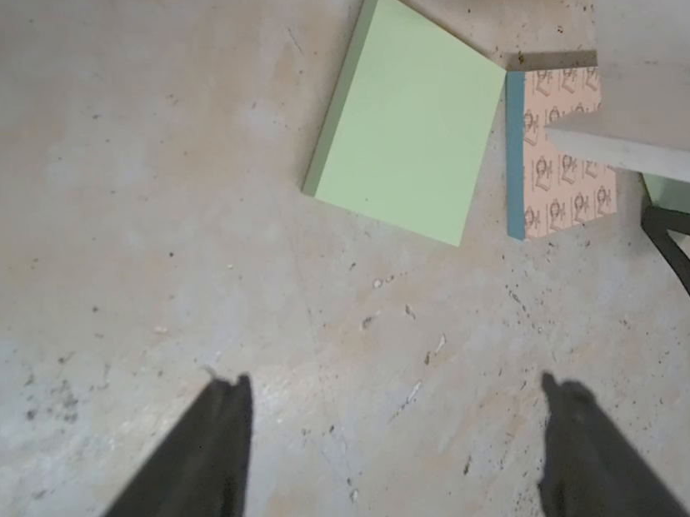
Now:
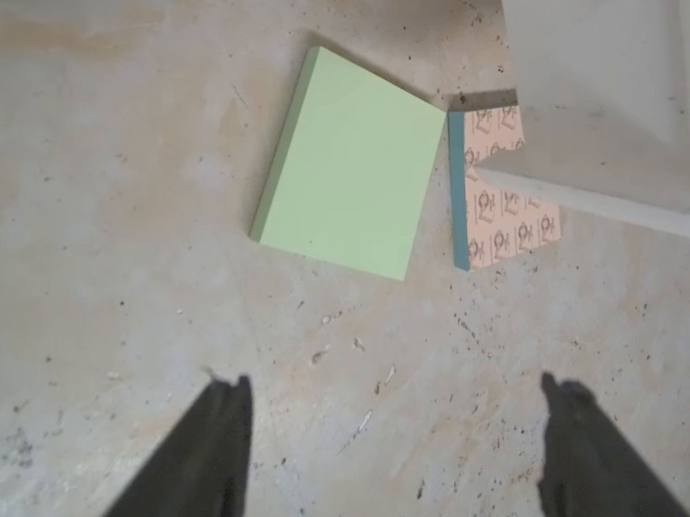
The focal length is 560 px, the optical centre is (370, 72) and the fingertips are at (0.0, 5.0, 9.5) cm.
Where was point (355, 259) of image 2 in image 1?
[410, 220]
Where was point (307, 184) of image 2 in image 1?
[364, 137]
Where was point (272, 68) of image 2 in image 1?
[329, 13]
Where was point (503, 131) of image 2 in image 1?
[563, 95]
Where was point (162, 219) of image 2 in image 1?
[213, 167]
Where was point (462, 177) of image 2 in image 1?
[520, 141]
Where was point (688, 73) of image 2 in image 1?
out of view
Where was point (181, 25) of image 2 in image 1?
out of view
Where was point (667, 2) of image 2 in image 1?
out of view
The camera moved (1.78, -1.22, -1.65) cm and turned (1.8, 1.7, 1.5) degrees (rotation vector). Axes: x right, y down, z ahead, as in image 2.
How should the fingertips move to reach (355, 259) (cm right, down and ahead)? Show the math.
Match in image 1: (410, 220)
Lens distortion: small
Without the rotation = (410, 220) rotated by (-1.8, -1.7, -1.5) degrees = (398, 238)
Disparity in x = 398 - 355 = 43 px
Pixels from centre = 398 - 370 = 28 px
Depth = (focal length * move right - pixels from centre * move ahead) / disparity = (560 * 1.78 - 28 * (-1.65)) / 43 = (996.8 - (-46.2)) / 43 = 1043 / 43 = 24.3 cm
Right of the camera ≈ -0.7 cm
Down from the camera ≈ 7.6 cm
Offset = (right, down, depth) - fingertips = (-0.7, 7.6, 24.3) - (0.0, 5.0, 9.5) = (-0.7, 2.6, 14.8) cm
Between the fingers? no
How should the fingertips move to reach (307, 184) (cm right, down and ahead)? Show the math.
Match in image 1: (364, 137)
Lens distortion: small
Without the rotation = (364, 137) rotated by (-1.8, -1.7, -1.5) degrees = (349, 155)
Disparity in x = 349 - 307 = 42 px
Pixels from centre = 349 - 370 = -21 px
Depth = (focal length * move right - pixels from centre * move ahead) / disparity = (560 * 1.78 - (-21) * (-1.65)) / 42 = (996.8 - 34.65) / 42 = 962.15 / 42 = 22.9 cm
Right of the camera ≈ -2.6 cm
Down from the camera ≈ 4.3 cm
Offset = (right, down, depth) - fingertips = (-2.6, 4.3, 22.9) - (0.0, 5.0, 9.5) = (-2.6, -0.7, 13.4) cm
Between the fingers? no
